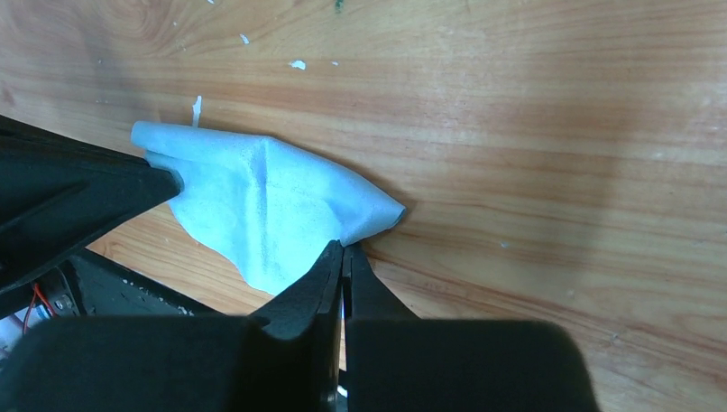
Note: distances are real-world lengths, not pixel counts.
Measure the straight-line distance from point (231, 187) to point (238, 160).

1.6 cm.

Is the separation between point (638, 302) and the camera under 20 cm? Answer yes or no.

Yes.

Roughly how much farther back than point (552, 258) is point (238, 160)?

4.3 cm.

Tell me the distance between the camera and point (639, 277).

10.3 cm.

